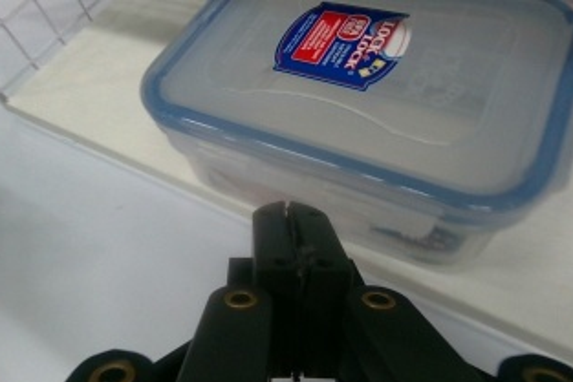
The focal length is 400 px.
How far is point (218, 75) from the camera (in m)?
0.13
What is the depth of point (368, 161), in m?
0.10
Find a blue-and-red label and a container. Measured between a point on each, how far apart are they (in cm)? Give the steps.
Blue-and-red label: at (343, 46), depth ≈ 12.5 cm
Container: at (389, 112), depth ≈ 10.8 cm
Difference across the image ≈ 2.7 cm
Depth difference = 12.5 - 10.8 = 1.7 cm
Distance = sqrt(difference across the image^2 + depth difference^2) = sqrt(2.7^2 + 1.7^2) = 3.2 cm
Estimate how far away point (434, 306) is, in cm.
14.2
